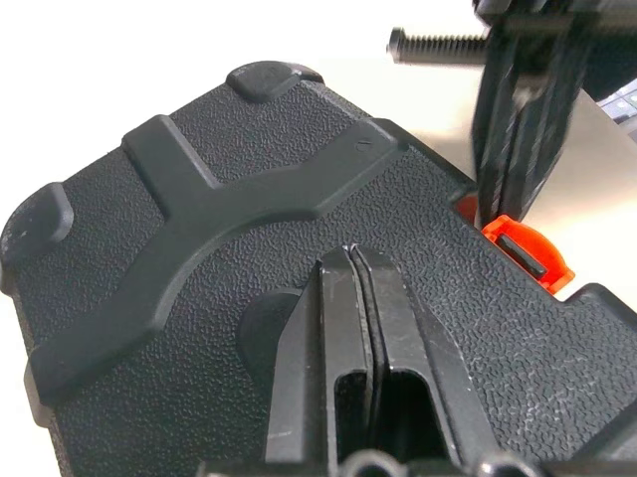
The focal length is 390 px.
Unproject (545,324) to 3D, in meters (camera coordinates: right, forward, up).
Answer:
(0.053, 0.090, -0.019)

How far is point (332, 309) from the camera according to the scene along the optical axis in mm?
68

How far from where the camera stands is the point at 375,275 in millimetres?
81

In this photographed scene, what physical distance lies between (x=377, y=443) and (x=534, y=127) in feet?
0.371

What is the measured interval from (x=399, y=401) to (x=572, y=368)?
0.049 metres

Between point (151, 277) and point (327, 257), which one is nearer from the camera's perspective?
point (327, 257)

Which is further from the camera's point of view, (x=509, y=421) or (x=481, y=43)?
(x=481, y=43)

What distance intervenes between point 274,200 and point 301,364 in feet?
0.234

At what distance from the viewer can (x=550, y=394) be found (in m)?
0.083

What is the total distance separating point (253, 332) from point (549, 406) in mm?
69

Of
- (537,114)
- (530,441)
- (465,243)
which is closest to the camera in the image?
(530,441)

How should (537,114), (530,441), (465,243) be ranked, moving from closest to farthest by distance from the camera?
(530,441)
(465,243)
(537,114)

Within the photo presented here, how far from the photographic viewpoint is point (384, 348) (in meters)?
0.061

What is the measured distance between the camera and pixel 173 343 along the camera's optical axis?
0.105m

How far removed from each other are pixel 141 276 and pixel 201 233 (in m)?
0.022

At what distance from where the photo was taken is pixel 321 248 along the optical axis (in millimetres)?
113

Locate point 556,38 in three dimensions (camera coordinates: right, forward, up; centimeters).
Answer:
(7.5, 12.0, 6.3)

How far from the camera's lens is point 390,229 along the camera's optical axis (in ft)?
0.365

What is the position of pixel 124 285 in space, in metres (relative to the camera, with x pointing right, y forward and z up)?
(-0.057, 0.118, -0.014)

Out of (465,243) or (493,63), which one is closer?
(465,243)

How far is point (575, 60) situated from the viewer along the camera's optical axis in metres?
0.119

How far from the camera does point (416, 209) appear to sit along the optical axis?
11.3 centimetres

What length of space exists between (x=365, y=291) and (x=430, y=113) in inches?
5.61
